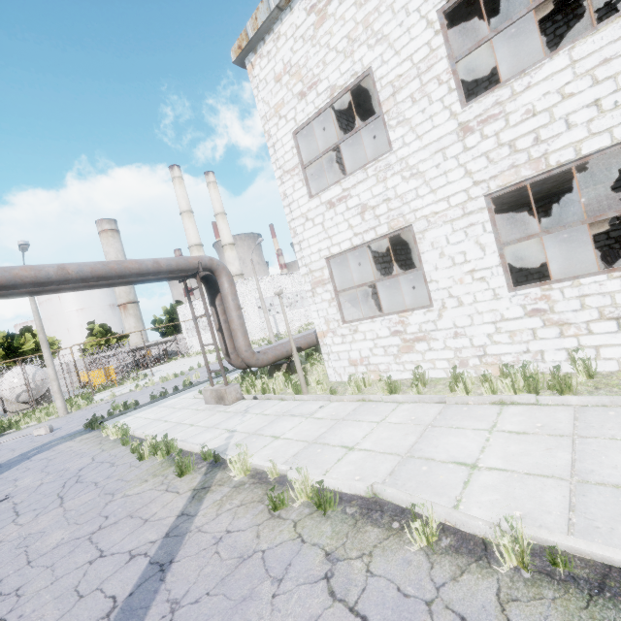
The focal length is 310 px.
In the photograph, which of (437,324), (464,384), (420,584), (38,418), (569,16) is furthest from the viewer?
(38,418)

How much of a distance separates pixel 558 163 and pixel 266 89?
8.47 metres

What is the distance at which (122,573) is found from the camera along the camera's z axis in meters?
3.82

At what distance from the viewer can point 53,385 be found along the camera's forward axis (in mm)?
18906

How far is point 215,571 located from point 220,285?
9.34 meters

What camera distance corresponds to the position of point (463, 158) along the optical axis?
21.9 feet

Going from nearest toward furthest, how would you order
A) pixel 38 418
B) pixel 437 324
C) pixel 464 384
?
pixel 464 384 < pixel 437 324 < pixel 38 418

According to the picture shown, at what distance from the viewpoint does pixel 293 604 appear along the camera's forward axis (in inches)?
112

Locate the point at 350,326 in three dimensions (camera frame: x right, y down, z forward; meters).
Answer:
(1.22, 0.49, 9.41)

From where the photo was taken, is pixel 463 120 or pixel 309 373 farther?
pixel 309 373

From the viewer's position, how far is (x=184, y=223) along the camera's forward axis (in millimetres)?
55062

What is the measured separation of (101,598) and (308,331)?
31.3 meters

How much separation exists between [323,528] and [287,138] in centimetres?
1000

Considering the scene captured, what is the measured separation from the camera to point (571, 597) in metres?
2.31

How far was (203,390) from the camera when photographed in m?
11.8

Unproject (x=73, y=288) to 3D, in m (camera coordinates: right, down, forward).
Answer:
(-6.94, -0.64, 9.09)

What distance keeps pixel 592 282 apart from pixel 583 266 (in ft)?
15.5

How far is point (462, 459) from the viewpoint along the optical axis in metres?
4.30

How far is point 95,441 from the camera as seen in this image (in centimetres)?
1073

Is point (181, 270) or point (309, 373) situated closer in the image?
point (181, 270)

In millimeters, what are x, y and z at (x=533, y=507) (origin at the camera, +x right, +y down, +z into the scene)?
(2286, 2027, 3188)

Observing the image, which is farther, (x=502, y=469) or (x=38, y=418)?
(x=38, y=418)

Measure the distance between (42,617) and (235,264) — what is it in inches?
2328
